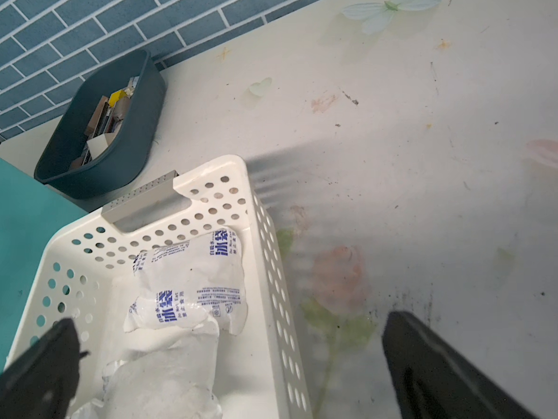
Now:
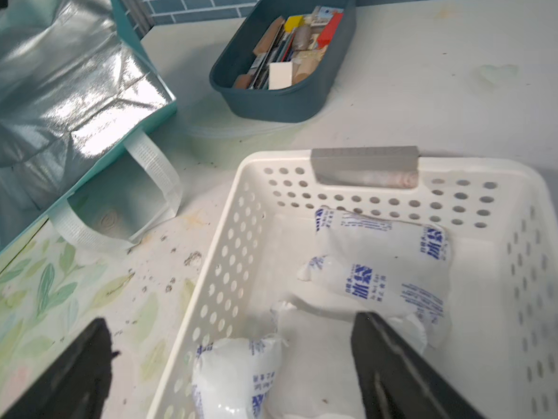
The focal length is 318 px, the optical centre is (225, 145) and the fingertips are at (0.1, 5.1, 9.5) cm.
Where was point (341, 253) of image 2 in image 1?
[148, 288]
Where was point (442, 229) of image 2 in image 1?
[228, 228]
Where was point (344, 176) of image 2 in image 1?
[140, 218]
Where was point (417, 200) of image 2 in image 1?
[198, 212]
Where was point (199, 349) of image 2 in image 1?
out of view
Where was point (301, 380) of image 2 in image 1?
out of view
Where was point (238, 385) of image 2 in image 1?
out of view
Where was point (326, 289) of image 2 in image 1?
[151, 329]
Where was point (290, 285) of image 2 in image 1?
[126, 341]
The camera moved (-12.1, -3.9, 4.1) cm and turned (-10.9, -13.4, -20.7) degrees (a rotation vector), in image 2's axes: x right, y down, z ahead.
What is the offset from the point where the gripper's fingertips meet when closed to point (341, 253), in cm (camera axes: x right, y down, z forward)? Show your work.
Match in image 1: (148, 288)
Lens distortion: small
With the camera's turn undone = (148, 288) rotated by (10.9, 13.4, 20.7) degrees = (194, 197)
Shift in x = 194 - 341 = -147 px
Pixels from centre = 194 - 225 = -31 px
Depth = (focal length · move right - pixels from centre · move ahead) / shift = (318 · (-12.1) - (-31) · 4.1) / (-147) = (-3847.8 - (-127.1)) / (-147) = -3720.7 / (-147) = 25.3 cm
Right of the camera ≈ 9.2 cm
Down from the camera ≈ 8.0 cm
From the fingertips = (right, down, depth) - fingertips = (9.2, 8.0, 25.3) - (0.1, 5.1, 9.5) = (9.1, 2.9, 15.8) cm
Would the fingertips close on that exact spot? no
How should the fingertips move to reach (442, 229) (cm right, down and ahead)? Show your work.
Match in image 1: (228, 228)
Lens distortion: small
With the camera's turn undone = (228, 228) rotated by (10.9, 13.4, 20.7) degrees = (282, 177)
Shift in x = 282 - 442 = -160 px
Pixels from centre = 282 - 225 = 57 px
Depth = (focal length · move right - pixels from centre · move ahead) / shift = (318 · (-12.1) - 57 · 4.1) / (-160) = (-3847.8 - 233.7) / (-160) = -4081.5 / (-160) = 25.5 cm
Right of the camera ≈ 17.4 cm
Down from the camera ≈ 6.2 cm
From the fingertips = (right, down, depth) - fingertips = (17.4, 6.2, 25.5) - (0.1, 5.1, 9.5) = (17.3, 1.1, 16.0) cm
Would the fingertips close on that exact spot? no
